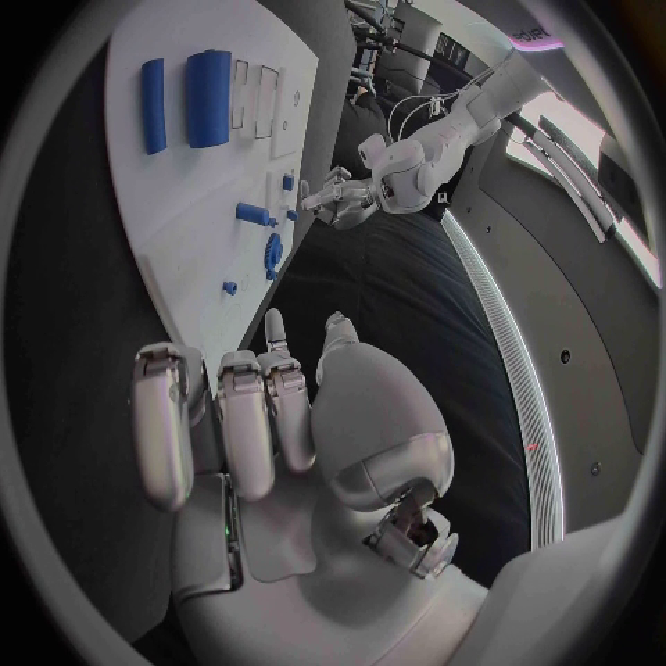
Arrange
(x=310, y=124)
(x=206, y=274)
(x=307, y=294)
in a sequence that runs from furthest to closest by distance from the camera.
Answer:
(x=307, y=294)
(x=310, y=124)
(x=206, y=274)

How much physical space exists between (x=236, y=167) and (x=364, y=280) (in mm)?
1021

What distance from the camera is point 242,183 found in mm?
179

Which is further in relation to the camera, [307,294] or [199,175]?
[307,294]

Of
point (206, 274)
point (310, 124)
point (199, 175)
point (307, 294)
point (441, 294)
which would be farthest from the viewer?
point (441, 294)

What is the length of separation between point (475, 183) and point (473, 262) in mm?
992

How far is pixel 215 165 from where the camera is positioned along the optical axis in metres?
0.130

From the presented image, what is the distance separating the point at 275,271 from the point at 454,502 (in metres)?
1.054

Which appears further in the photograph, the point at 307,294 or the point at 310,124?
the point at 307,294

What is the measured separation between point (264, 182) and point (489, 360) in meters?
1.667

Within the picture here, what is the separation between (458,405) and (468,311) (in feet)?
2.770

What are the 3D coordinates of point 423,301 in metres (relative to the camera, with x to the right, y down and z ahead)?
(0.676, -0.173, 1.207)

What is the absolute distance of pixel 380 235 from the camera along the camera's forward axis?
1.505 m

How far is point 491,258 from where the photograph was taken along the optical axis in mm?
1431

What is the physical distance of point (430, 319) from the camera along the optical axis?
1.139 metres

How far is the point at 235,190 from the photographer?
0.170 metres

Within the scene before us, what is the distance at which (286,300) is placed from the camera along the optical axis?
88.9cm

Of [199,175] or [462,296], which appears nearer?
[199,175]

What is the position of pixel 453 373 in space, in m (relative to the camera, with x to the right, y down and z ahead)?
(0.751, 0.197, 0.964)

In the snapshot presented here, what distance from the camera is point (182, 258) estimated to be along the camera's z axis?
0.403ft

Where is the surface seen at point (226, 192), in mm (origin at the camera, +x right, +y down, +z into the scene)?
(-104, -117, 158)

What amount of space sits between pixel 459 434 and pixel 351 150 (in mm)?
1646

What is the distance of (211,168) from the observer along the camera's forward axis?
127mm
